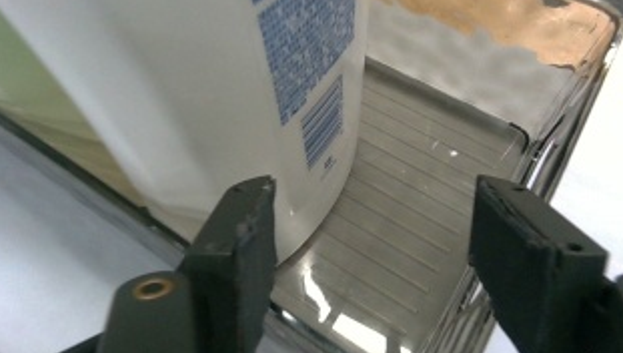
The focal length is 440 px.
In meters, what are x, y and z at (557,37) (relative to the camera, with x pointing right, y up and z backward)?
(0.100, 0.057, -0.172)

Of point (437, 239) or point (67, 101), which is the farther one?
point (437, 239)

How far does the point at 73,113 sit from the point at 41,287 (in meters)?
0.091

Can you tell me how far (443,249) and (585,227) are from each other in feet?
0.221

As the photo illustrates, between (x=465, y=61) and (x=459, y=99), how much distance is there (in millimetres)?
24

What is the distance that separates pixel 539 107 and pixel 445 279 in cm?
9.2

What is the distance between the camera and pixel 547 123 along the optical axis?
191 millimetres

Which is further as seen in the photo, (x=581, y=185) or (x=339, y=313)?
(x=581, y=185)

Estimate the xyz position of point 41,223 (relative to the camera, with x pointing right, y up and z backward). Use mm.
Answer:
(-121, -21, -202)

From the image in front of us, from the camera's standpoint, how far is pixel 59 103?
134 mm

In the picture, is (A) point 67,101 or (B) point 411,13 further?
(B) point 411,13

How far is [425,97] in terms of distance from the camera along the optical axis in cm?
22.7

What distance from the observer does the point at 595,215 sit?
192 millimetres

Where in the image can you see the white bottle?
[215, 65]

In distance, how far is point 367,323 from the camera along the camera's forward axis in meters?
0.172

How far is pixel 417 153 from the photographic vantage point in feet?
0.691

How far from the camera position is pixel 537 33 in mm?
176

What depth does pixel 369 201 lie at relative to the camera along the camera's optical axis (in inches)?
7.84
